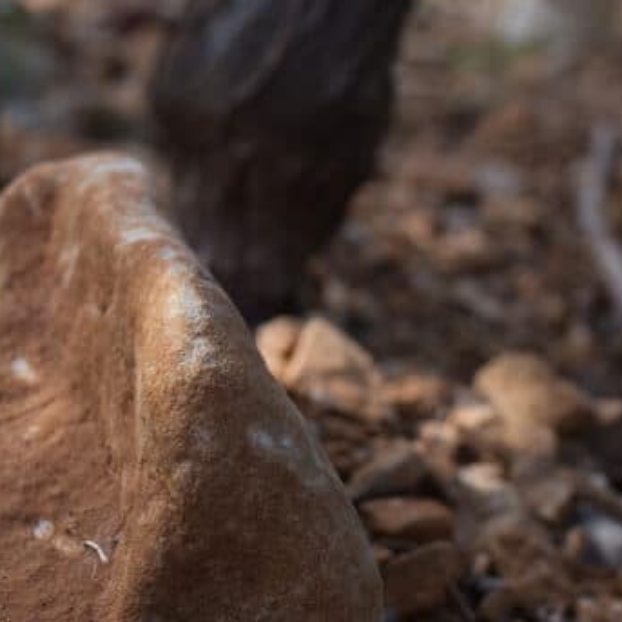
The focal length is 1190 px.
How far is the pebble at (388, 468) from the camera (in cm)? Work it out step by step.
Edges: (347, 483), (427, 468)
True size ≈ 3.0 cm
Size in pixels = √((427 − 347)² + (483 − 468)²) = 81 px
Depth = focal length × true size / size in pixels = 1190 × 3.0 / 81 = 44.1 cm
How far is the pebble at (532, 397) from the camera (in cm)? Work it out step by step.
Edges: (487, 362), (574, 428)
True size ≈ 5.1 cm
Size in pixels = √((574 − 487)² + (428 − 362)²) = 109 px
Depth = focal length × true size / size in pixels = 1190 × 5.1 / 109 = 55.7 cm
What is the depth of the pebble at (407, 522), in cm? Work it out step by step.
Edges: (362, 518), (453, 518)
True size ≈ 3.2 cm
Size in pixels = 453 − 362 = 91 px
Depth = focal length × true size / size in pixels = 1190 × 3.2 / 91 = 41.8 cm
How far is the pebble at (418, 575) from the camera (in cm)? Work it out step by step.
Edges: (382, 572), (464, 572)
True size ≈ 2.8 cm
Size in pixels = 464 − 382 = 82 px
Depth = focal length × true size / size in pixels = 1190 × 2.8 / 82 = 40.6 cm
